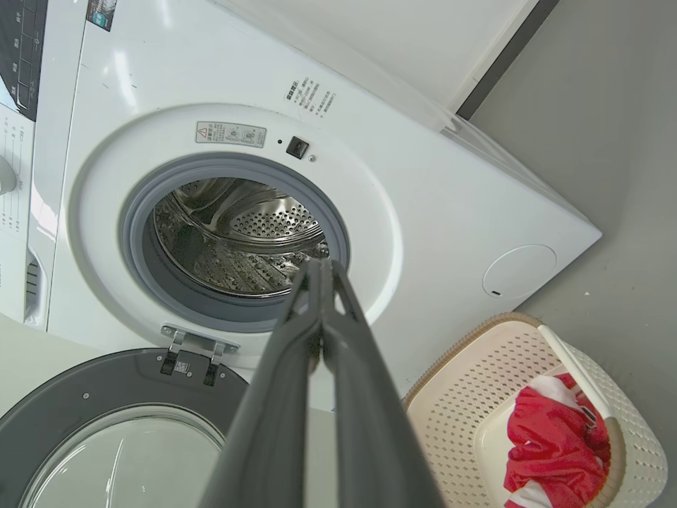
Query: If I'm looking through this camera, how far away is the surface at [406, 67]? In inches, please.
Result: 35.5 inches
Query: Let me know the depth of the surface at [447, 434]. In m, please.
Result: 0.598 meters
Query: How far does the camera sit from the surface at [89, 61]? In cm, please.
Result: 33.7 centimeters
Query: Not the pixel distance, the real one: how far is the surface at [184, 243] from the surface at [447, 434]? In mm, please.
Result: 600 millimeters
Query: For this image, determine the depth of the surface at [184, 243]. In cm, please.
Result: 69.6 centimeters
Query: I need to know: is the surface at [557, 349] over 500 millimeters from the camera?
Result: No
